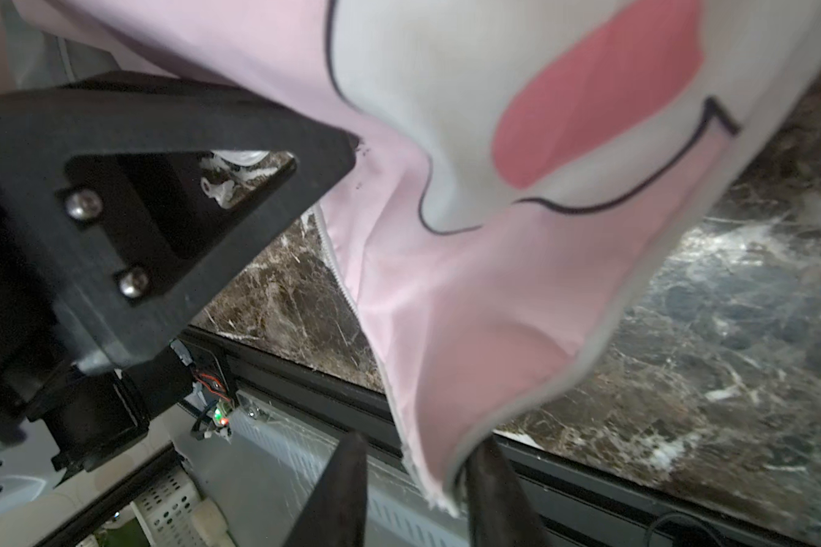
Tell me whether the marble at (791, 391) is left or right of the end effector. Right
In the approach direction, what's the distance between the fingertips and the marble at (791, 391)? No need to be exact. About 3 centimeters
